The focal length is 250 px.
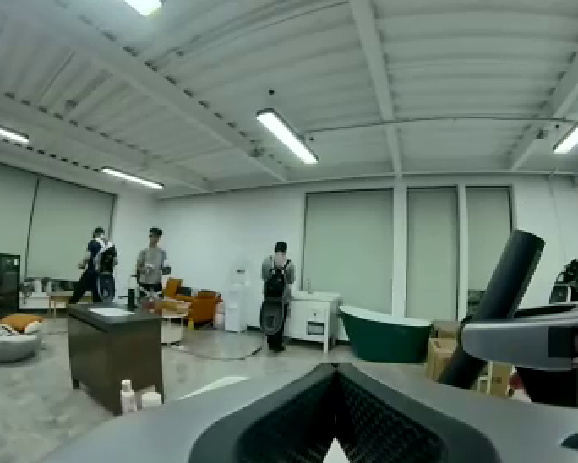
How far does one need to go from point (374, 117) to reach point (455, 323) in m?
2.758

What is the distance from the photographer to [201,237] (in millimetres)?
5296

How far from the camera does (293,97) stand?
8.059 feet

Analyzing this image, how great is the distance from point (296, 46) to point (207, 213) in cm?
409.3

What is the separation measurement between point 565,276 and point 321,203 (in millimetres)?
3817

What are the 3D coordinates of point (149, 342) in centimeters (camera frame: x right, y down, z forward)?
(-110.2, 84.2, 182.5)

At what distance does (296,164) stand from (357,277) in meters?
2.124

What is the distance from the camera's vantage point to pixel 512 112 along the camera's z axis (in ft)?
6.335

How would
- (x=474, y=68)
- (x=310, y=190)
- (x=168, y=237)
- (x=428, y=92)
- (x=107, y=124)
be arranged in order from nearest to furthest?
(x=474, y=68) → (x=428, y=92) → (x=107, y=124) → (x=310, y=190) → (x=168, y=237)

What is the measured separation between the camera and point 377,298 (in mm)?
3714

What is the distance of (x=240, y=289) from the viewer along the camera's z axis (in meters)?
4.456

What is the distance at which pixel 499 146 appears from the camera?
8.592ft

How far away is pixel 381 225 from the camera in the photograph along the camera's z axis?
3840 millimetres

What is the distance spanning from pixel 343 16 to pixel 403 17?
406mm

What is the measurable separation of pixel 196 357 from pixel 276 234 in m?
2.385

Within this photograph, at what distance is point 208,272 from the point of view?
510.4cm

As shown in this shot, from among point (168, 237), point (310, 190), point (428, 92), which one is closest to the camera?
point (428, 92)

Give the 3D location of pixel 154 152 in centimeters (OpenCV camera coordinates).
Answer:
(-224.5, -129.0, 403.2)

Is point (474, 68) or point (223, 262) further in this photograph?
point (223, 262)

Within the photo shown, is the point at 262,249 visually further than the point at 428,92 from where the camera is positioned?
Yes

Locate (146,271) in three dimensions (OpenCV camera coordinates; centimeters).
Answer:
(-211.7, 57.0, 361.5)

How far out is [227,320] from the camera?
4.456 meters

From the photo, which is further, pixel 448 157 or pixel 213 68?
pixel 448 157
